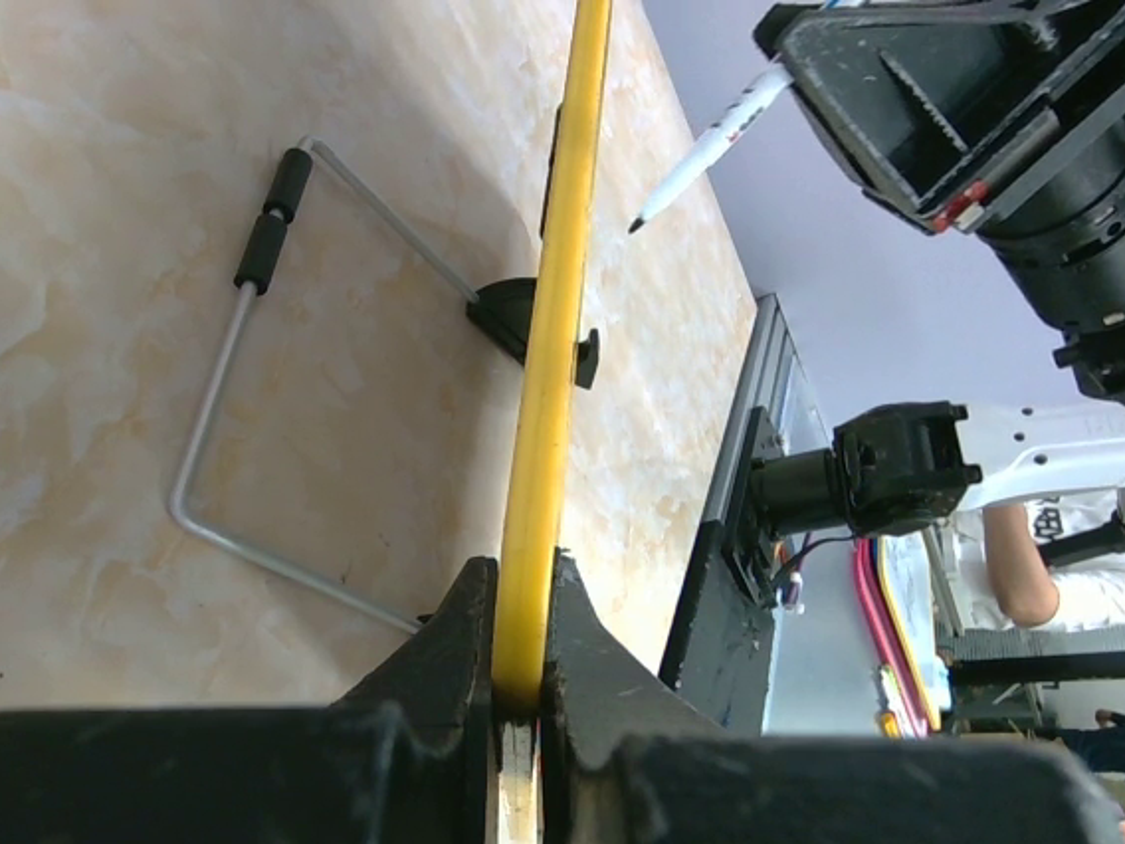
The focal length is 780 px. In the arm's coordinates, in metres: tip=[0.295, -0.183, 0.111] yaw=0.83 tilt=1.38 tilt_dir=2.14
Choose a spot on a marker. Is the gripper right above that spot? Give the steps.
Marker: at (767, 88)
Spot straight below the gripper: (221, 632)
Gap right in the picture ≈ 0.092 m
Gap up in the picture ≈ 0.185 m
Picture right, in the arm's axes = (cos(yaw), sin(yaw)) = (cos(0.83), sin(0.83)) = (0.675, 0.738)
Picture up, in the arm's axes = (-sin(yaw), cos(yaw)) = (-0.738, 0.675)
Move = gap right · picture right + gap up · picture up = 0.092 · (0.675, 0.738) + 0.185 · (-0.738, 0.675) = (-0.074, 0.193) m
New position = tip + move = (0.295, -0.183) + (-0.074, 0.193) = (0.221, 0.010) m
Length of the move = √((-0.074)² + 0.193²) = 0.207 m
Lined up (within 0.02 m)? 0.207 ≥ 0.02, so no
